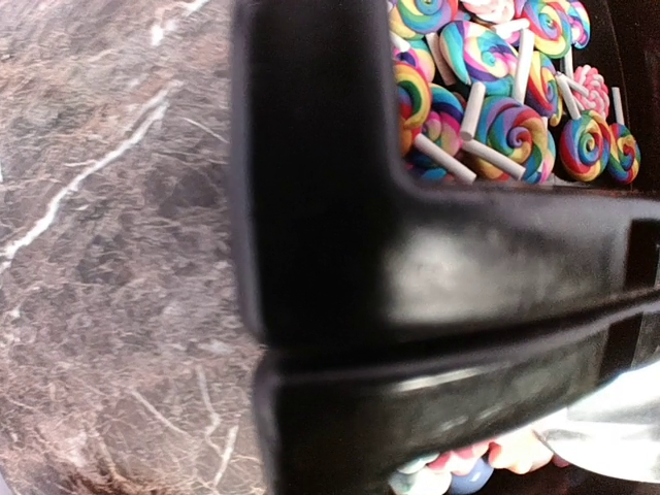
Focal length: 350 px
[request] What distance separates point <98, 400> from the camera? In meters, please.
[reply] It's about 0.160 meters away.
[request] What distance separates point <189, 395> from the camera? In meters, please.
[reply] It's about 0.154 meters away.
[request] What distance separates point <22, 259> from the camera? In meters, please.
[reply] It's about 0.166 meters away.
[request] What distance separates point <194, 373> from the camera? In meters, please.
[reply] It's about 0.154 meters away.
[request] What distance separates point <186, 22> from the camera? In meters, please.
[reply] It's about 0.154 meters away.
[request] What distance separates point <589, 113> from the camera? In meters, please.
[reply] It's about 0.100 meters away.
